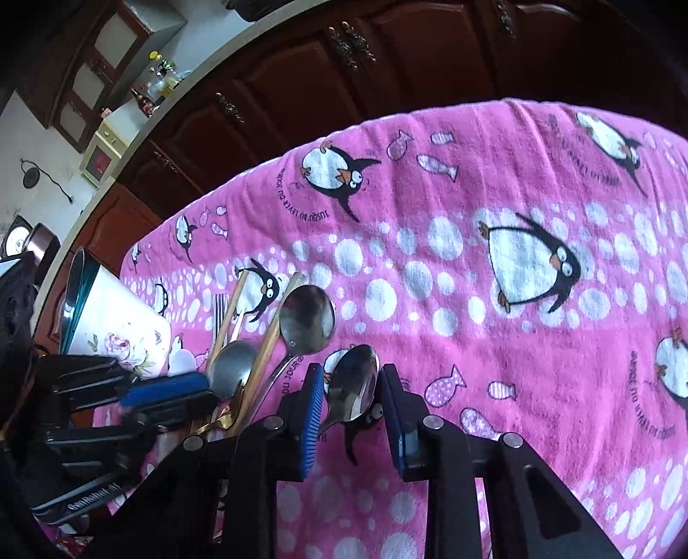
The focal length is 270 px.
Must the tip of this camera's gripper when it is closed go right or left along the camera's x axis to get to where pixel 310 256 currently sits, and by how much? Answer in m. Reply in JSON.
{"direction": "left", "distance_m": 0.026}

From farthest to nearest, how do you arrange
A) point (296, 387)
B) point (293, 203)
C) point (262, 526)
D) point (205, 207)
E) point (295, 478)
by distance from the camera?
point (205, 207) → point (293, 203) → point (296, 387) → point (295, 478) → point (262, 526)

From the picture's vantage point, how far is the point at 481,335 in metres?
0.116

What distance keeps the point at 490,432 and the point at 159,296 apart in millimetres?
376

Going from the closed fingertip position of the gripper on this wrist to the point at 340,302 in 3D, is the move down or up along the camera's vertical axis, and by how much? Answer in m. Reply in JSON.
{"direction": "up", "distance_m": 0.039}

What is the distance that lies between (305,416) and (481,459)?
5.9 cm

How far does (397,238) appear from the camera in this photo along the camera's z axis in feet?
0.494

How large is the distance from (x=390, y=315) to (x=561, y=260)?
0.099 m

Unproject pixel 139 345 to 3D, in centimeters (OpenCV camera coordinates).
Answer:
(-20.8, 3.9, 20.5)

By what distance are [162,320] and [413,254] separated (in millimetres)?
273

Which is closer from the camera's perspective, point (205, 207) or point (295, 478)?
point (295, 478)

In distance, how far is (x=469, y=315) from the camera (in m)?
0.122

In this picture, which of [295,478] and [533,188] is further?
[533,188]

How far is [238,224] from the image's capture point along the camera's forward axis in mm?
208

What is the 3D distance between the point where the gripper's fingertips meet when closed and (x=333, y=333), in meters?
0.032

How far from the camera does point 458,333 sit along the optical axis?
12.1cm

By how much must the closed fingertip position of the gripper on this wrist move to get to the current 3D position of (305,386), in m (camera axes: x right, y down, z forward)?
(-0.018, -0.004, -0.027)

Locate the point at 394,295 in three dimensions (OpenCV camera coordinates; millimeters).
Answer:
(26, -6, 144)

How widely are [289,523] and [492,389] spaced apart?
12.7 centimetres

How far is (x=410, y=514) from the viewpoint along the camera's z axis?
0.089 m

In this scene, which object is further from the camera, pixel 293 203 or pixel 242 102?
pixel 242 102

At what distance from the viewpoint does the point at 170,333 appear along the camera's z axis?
0.249 metres

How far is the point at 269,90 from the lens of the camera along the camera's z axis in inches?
22.16

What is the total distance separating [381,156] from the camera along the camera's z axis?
14.6 centimetres

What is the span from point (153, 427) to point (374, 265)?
15.8 cm

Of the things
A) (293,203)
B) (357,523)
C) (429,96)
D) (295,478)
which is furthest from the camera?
(429,96)

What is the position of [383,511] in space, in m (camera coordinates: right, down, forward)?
(0.017, 0.095, 0.095)
